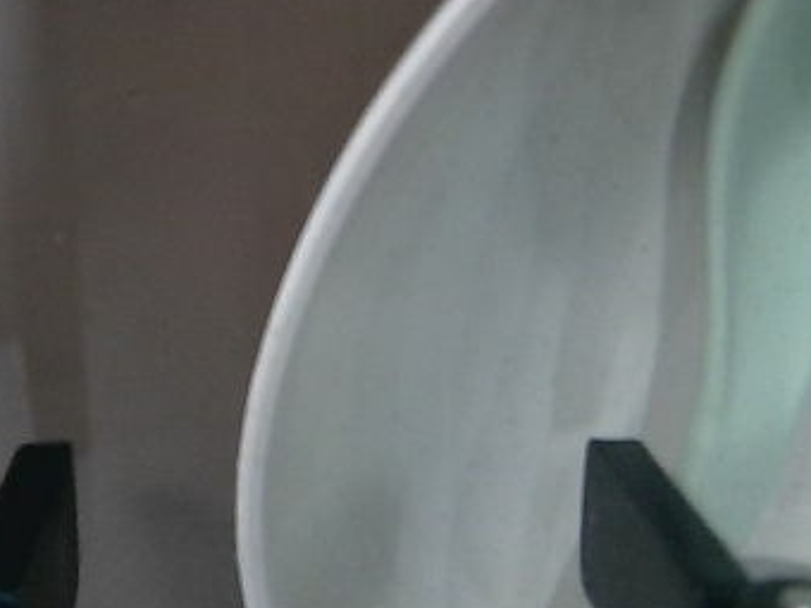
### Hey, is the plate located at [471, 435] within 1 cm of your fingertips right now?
No.

